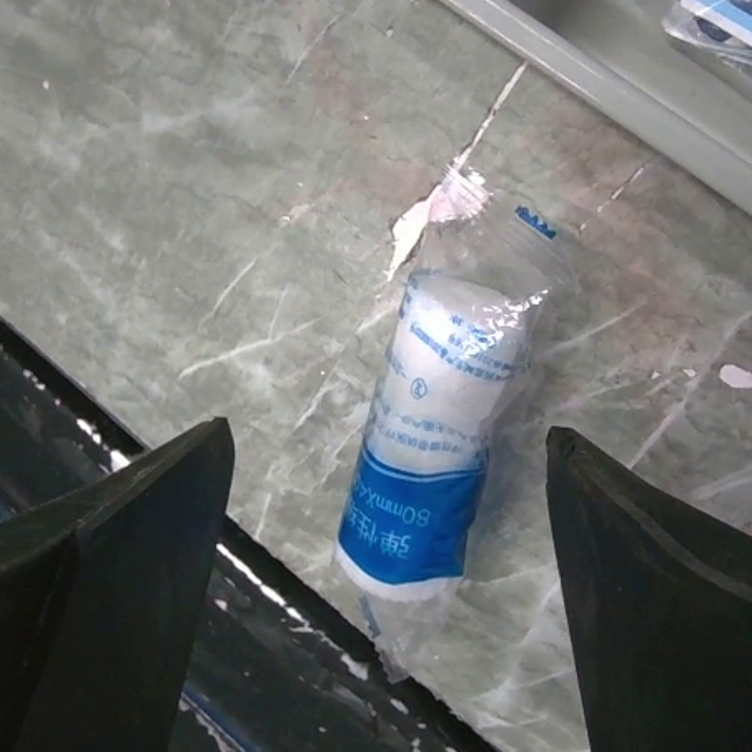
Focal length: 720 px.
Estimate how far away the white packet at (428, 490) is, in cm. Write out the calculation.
Real size: about 12.5 cm
Opposite edges: (382, 651), (513, 198)
Apparent size = sqrt((513 - 382)^2 + (651 - 198)^2) = 472 px
Depth = focal length * real size / apparent size = 720 * 12.5 / 472 = 19.1 cm
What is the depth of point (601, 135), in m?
0.167
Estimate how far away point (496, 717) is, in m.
0.217
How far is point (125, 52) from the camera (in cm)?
20.7
